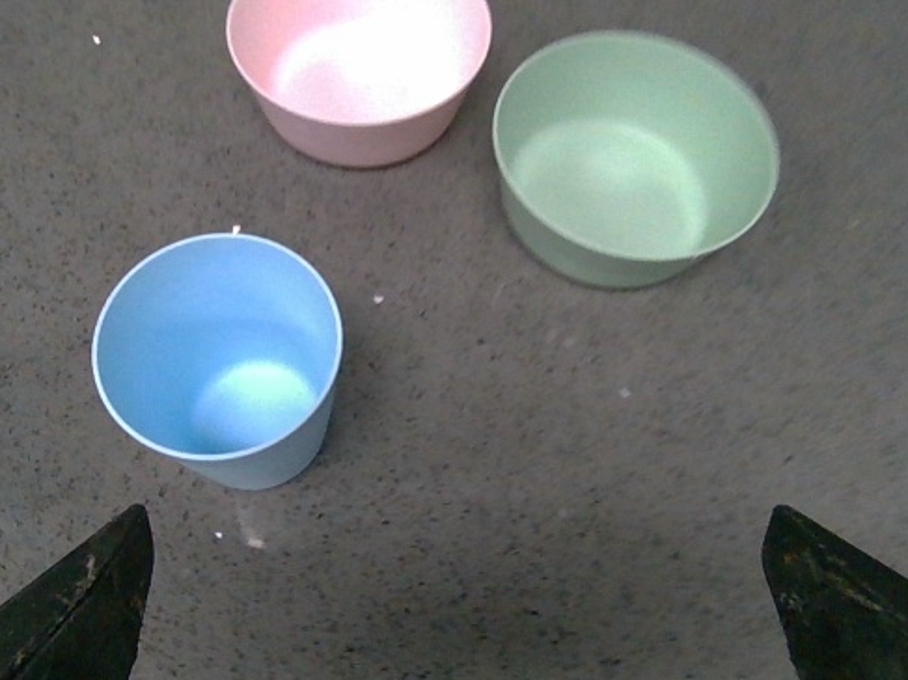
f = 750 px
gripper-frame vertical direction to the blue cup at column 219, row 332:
down
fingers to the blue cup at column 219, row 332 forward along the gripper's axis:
172 mm
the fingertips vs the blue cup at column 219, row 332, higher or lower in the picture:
lower
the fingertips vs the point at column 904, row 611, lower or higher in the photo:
higher
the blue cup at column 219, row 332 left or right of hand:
left
